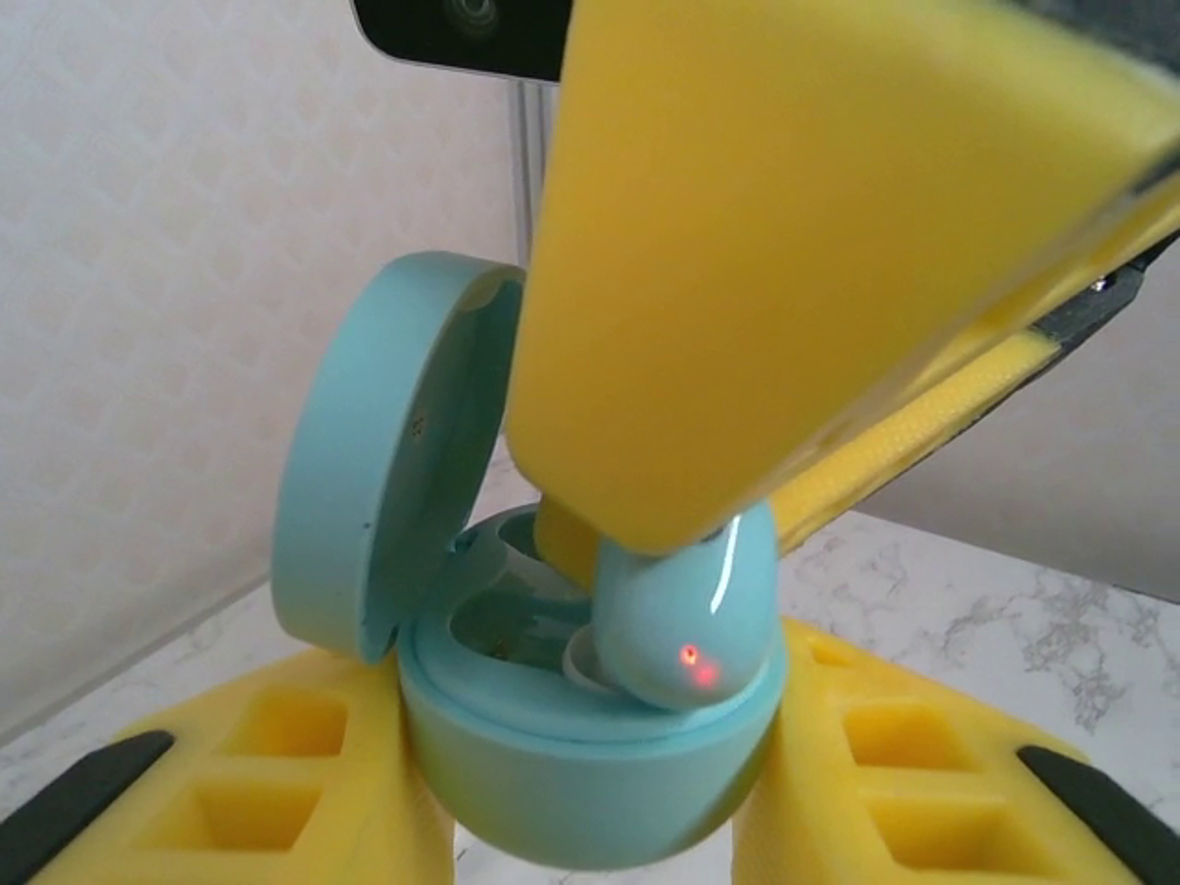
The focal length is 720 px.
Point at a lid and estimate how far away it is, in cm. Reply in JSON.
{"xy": [378, 461], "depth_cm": 5.2}
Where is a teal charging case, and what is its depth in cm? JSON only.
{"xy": [554, 782], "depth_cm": 5.7}
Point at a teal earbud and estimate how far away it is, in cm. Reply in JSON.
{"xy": [683, 618], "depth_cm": 5.3}
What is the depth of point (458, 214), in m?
0.75
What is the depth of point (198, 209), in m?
0.52
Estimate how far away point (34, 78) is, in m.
0.42
